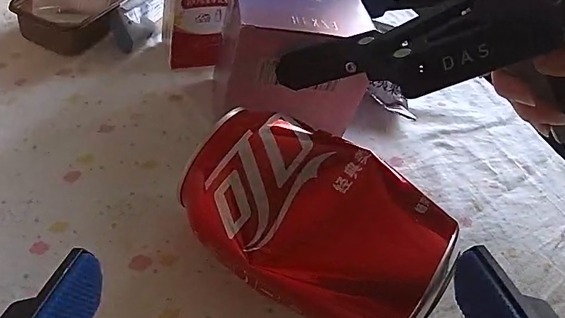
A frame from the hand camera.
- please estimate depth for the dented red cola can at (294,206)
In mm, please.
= 168
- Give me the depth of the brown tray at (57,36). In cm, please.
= 25.9
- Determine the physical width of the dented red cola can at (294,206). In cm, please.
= 7.2
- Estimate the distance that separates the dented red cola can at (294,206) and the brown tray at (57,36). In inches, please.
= 7.8
